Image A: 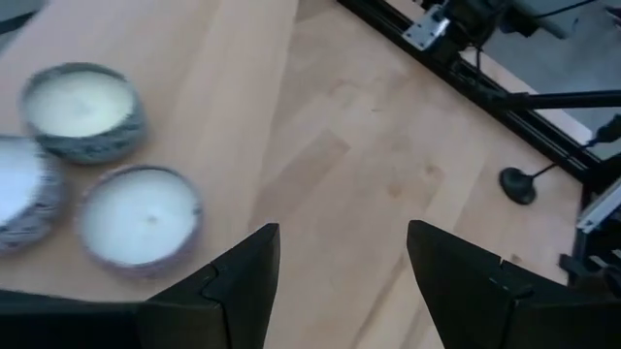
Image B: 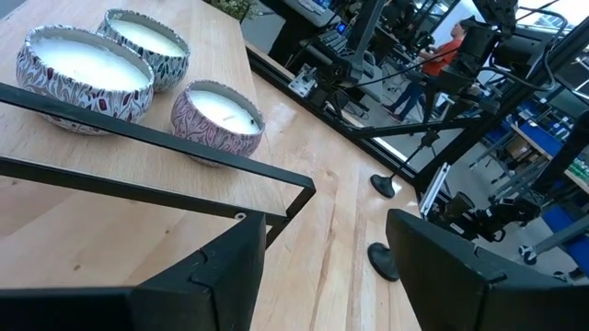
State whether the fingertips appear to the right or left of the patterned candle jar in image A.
Right
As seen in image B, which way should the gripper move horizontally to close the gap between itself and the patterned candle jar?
Left
